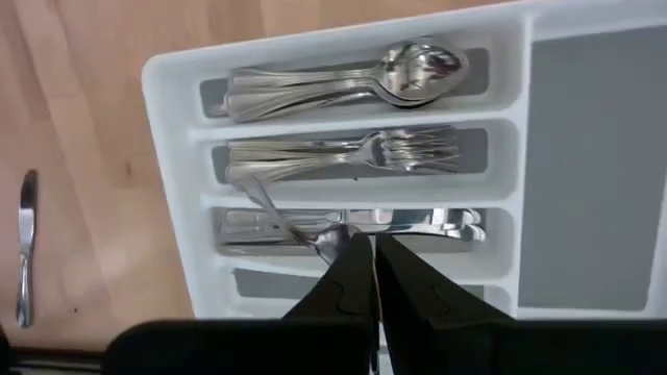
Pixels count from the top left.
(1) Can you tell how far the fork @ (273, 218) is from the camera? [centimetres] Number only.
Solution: 29.2
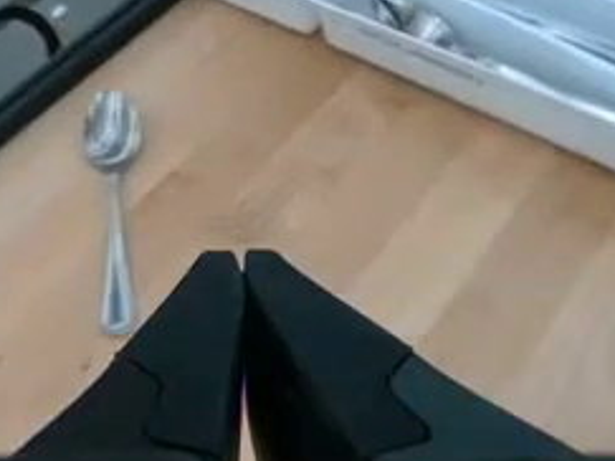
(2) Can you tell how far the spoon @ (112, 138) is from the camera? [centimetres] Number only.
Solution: 52.5
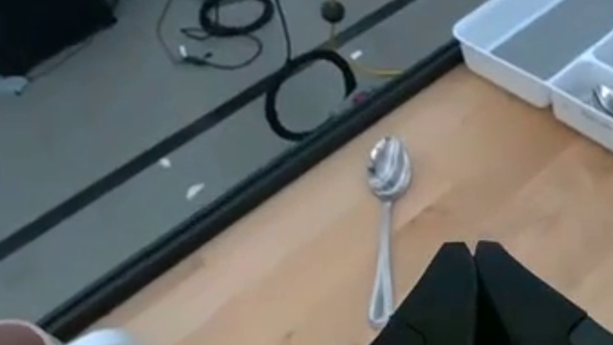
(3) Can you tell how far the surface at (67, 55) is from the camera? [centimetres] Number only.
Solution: 244.4
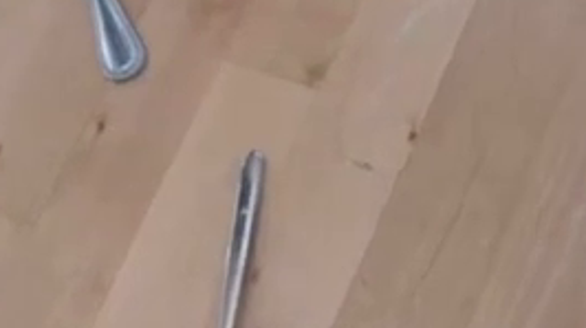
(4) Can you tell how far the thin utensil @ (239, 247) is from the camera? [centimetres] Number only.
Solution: 29.1
